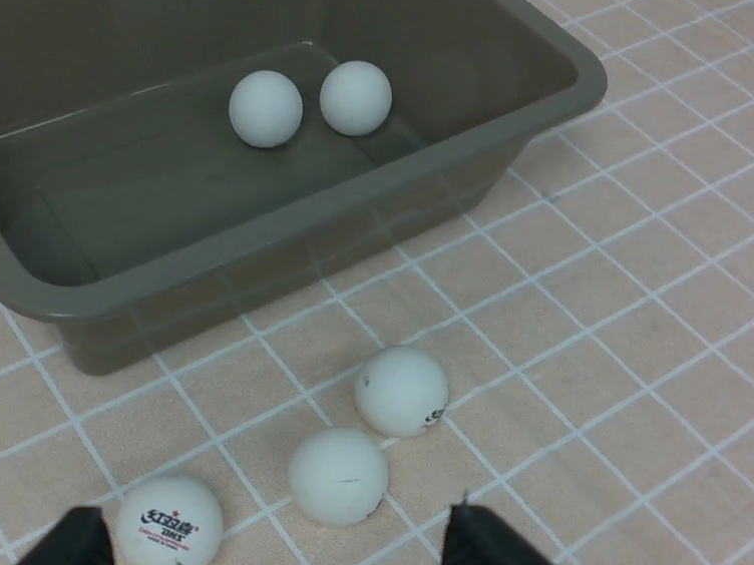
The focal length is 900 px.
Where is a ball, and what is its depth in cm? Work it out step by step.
Pixel: (339, 471)
Edge pixels: (302, 511), (373, 441)
Size in the image = √((373 − 302)² + (511 − 441)²) = 100 px
Physical size ≈ 3.9 cm
Distance = focal length × physical size / size in the image = 900 × 3.9 / 100 = 35.1 cm
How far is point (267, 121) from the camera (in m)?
0.487
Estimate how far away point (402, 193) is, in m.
0.370
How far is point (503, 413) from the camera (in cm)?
40.9
